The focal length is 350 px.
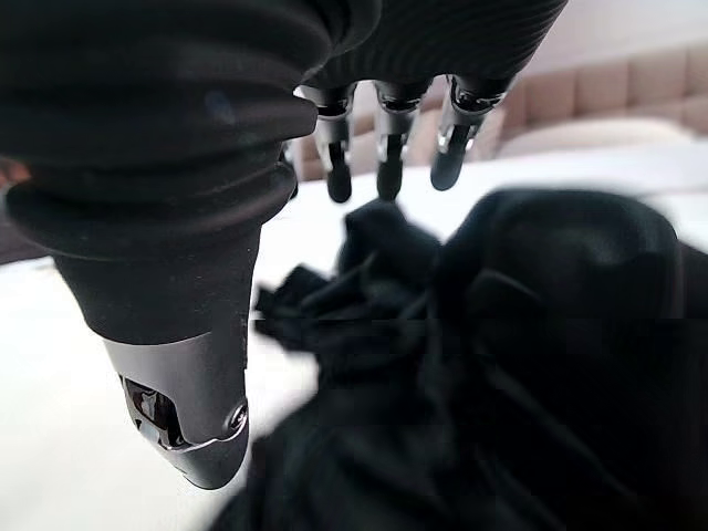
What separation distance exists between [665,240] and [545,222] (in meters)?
0.05

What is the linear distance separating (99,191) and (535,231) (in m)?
0.18

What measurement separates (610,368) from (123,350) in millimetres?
151

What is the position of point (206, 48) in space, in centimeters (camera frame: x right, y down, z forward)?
(-1.6, -2.9, 4.3)

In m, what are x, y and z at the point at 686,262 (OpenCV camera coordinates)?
(0.154, -0.009, 0.153)

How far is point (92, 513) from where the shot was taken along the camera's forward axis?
175mm

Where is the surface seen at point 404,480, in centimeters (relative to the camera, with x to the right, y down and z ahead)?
(2.3, 6.7, 11.9)

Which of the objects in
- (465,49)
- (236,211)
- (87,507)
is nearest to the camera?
(236,211)

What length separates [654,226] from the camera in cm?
16.1

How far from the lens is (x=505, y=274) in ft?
0.54

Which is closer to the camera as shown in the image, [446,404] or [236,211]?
[236,211]

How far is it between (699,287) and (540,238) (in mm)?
64

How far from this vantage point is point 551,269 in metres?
0.16

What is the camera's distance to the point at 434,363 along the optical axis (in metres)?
0.15

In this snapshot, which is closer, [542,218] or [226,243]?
[226,243]

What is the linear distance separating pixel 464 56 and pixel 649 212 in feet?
0.48

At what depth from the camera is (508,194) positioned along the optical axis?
178 millimetres

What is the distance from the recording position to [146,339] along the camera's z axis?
6.6 centimetres

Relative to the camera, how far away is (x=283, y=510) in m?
0.12

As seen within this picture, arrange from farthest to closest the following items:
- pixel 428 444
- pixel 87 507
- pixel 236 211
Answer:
pixel 87 507
pixel 428 444
pixel 236 211

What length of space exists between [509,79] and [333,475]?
0.490 ft

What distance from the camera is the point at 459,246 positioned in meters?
0.18

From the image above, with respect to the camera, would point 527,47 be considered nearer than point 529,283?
Yes
